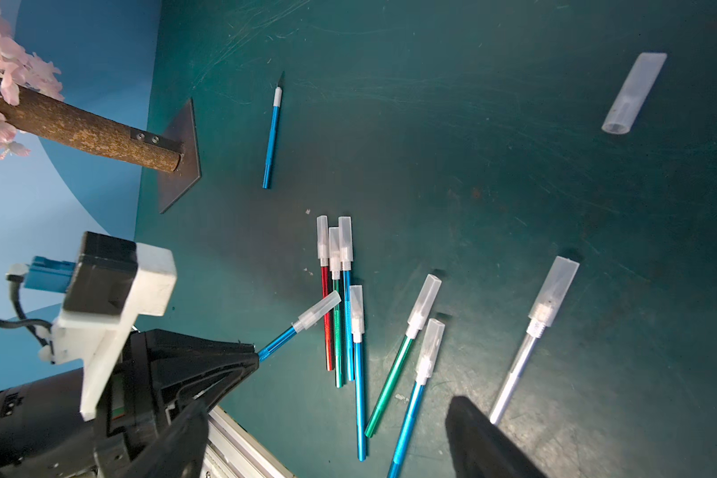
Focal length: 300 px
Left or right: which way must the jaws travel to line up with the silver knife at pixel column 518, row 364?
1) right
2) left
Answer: 1)
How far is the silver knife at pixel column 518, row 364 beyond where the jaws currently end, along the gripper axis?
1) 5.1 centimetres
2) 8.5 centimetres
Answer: 2)
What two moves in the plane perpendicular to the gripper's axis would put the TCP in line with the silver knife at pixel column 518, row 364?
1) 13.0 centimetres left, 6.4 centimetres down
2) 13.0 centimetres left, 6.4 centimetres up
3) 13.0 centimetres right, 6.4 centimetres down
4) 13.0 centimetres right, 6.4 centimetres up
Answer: 3)
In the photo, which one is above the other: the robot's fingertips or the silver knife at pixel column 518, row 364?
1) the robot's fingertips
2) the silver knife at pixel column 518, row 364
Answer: 2)
